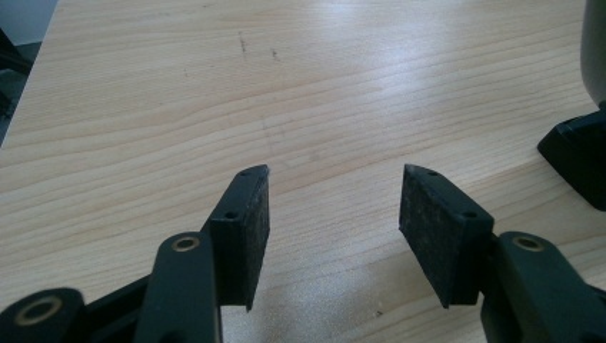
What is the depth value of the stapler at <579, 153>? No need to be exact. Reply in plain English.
It's roughly 0.15 m from the lens.
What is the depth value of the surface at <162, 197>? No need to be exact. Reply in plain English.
It's roughly 0.15 m from the lens.
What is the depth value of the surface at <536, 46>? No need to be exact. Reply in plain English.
It's roughly 0.23 m from the lens.
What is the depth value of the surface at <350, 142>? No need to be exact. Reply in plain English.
It's roughly 0.17 m from the lens.
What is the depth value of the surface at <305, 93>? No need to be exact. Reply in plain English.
It's roughly 0.20 m from the lens.
